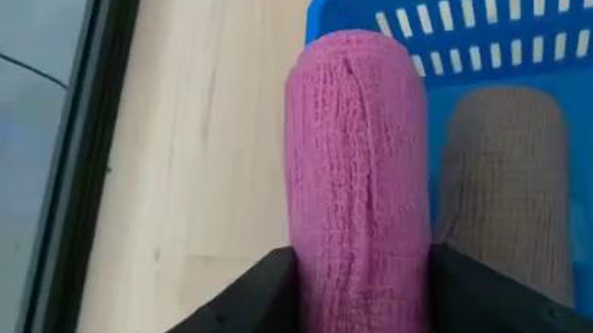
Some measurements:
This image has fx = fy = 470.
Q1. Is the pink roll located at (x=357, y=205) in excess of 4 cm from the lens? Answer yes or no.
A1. yes

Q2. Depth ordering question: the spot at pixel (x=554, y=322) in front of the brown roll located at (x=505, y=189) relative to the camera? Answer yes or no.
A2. yes

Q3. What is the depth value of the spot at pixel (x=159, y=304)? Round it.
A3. approximately 21 cm

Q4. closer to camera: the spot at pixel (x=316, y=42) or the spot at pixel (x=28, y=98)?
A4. the spot at pixel (x=316, y=42)

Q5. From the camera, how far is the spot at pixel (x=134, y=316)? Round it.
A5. approximately 22 cm

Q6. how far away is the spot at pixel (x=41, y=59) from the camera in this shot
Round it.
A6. approximately 174 cm

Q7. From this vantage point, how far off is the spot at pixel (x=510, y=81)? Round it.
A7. approximately 17 cm

